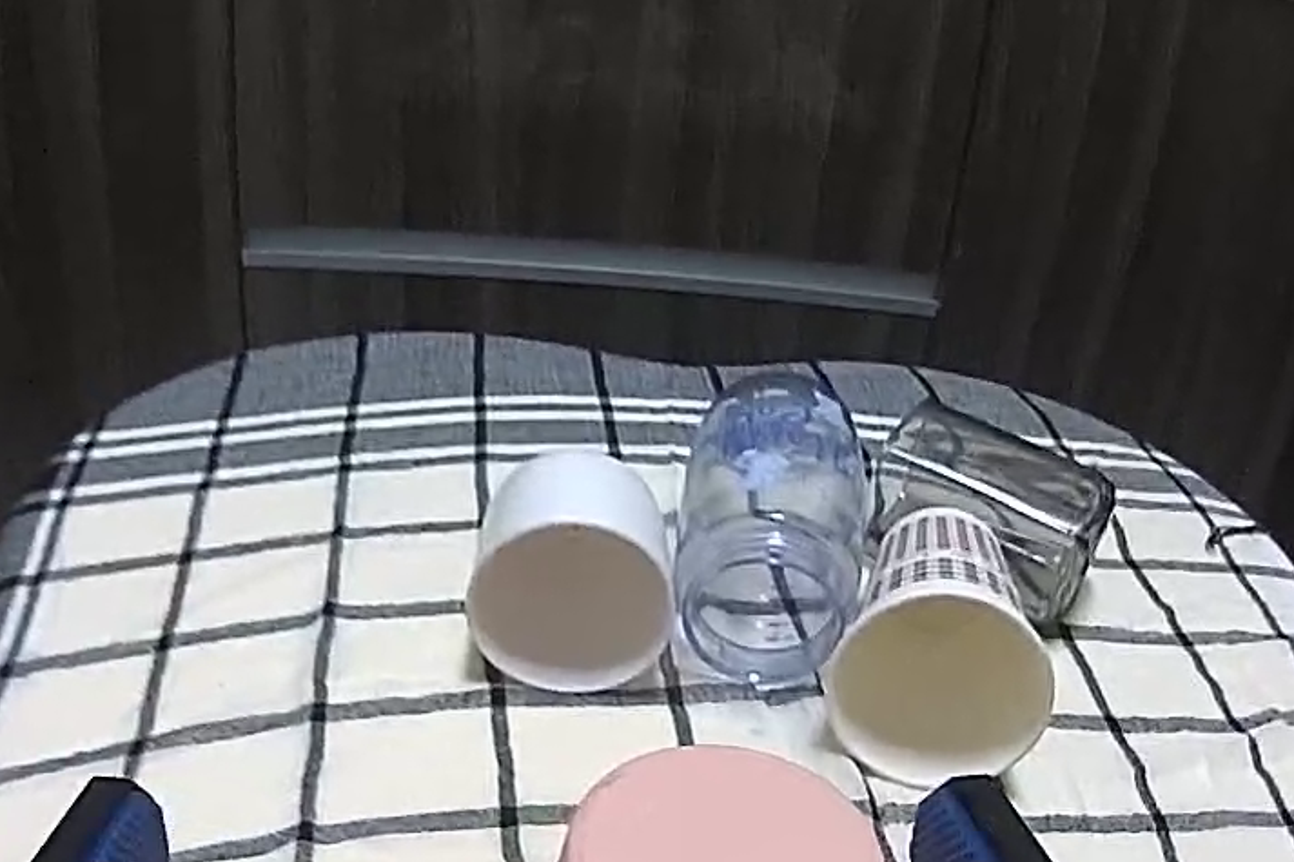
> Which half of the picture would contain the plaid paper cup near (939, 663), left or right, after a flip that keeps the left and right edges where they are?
right
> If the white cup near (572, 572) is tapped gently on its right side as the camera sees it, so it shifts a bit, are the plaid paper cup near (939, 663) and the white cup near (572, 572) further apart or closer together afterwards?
further apart
